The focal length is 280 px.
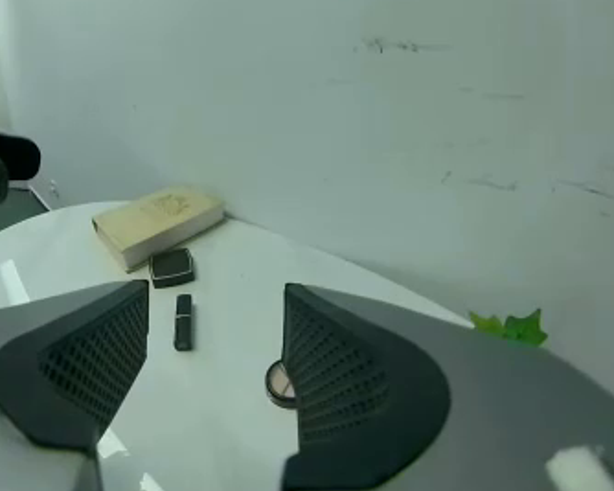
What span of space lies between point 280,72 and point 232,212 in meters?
0.291

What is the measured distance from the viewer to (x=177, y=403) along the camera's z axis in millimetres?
264

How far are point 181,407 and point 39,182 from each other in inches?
94.48

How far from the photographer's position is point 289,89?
359 millimetres

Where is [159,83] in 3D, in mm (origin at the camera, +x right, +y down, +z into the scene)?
(-300, -332, 454)

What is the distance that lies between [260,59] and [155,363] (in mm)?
432

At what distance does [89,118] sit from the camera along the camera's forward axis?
66.4 cm

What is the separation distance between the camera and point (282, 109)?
1.251ft

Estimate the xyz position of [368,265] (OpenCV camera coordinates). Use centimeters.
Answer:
(9.5, 3.2, 46.1)

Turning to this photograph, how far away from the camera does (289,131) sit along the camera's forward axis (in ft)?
1.304

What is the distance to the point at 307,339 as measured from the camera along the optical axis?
0.102 m

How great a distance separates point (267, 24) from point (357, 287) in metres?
0.399

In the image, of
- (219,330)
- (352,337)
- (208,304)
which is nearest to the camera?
(352,337)

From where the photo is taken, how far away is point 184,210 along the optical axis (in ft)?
1.549

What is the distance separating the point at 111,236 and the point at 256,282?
9.77 inches

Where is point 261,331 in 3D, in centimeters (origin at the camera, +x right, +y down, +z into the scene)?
(-5.1, 10.7, 35.3)

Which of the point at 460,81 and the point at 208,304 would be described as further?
the point at 208,304

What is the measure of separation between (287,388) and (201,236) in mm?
313

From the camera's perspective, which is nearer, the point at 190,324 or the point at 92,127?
the point at 190,324

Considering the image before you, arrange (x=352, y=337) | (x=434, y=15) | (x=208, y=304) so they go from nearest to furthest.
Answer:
1. (x=352, y=337)
2. (x=434, y=15)
3. (x=208, y=304)

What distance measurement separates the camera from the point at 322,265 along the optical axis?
0.460 meters

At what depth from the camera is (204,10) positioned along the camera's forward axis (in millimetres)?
325

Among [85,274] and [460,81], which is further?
[85,274]
